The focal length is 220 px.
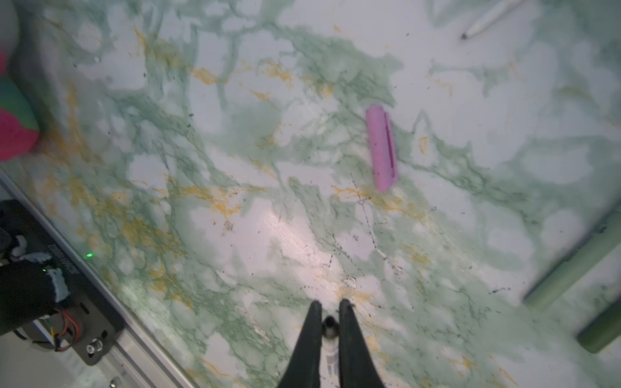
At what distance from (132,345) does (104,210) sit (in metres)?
0.144

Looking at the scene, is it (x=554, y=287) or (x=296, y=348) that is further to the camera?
(x=554, y=287)

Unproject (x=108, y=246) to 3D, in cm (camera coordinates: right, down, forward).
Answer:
(-24.0, 5.9, 23.5)

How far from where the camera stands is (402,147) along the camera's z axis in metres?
0.165

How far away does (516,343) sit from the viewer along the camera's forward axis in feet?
0.536

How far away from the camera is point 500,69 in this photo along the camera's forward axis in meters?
0.147

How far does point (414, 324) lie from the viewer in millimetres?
177

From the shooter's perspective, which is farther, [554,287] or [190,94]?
[190,94]

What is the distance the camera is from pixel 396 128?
0.539 feet

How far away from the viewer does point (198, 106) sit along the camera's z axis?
0.195 meters

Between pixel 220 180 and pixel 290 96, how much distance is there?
96 millimetres

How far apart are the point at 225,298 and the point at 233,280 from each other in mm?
21

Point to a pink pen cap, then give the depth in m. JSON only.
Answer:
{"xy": [381, 148], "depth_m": 0.157}

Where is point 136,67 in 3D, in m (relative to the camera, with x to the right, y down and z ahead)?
(-0.181, -0.107, 0.204)

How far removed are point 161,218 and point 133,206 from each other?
0.036 metres

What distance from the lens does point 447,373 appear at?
176 mm

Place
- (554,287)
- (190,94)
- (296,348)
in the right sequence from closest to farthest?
1. (296,348)
2. (554,287)
3. (190,94)

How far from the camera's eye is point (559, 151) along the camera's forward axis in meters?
0.146
